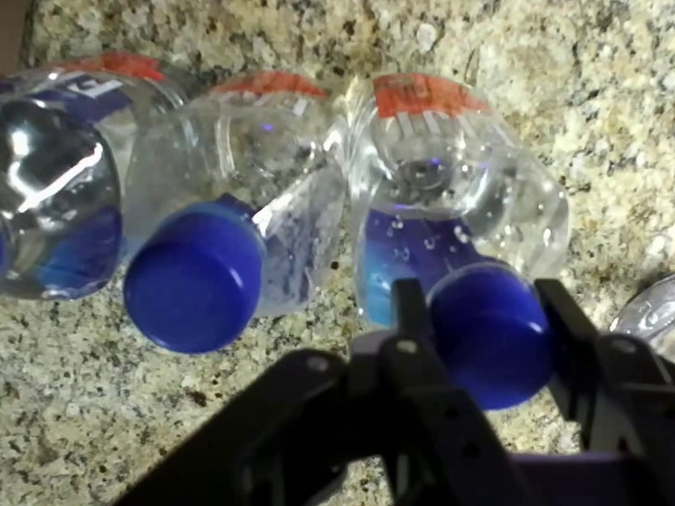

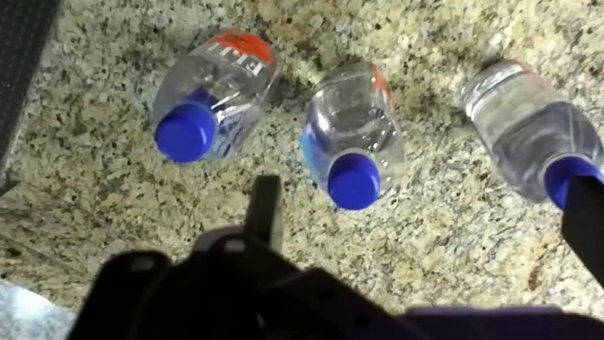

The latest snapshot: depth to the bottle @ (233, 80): 0.33 metres
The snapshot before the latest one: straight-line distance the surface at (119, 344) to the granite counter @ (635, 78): 0.31 metres
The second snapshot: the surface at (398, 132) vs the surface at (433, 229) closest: the surface at (398, 132)
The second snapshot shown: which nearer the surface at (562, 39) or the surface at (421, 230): the surface at (562, 39)
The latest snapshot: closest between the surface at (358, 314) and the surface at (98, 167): the surface at (358, 314)
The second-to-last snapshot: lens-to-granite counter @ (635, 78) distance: 0.29 metres
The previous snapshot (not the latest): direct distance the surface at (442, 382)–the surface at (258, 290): 0.06 metres
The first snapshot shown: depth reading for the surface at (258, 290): 0.15 metres
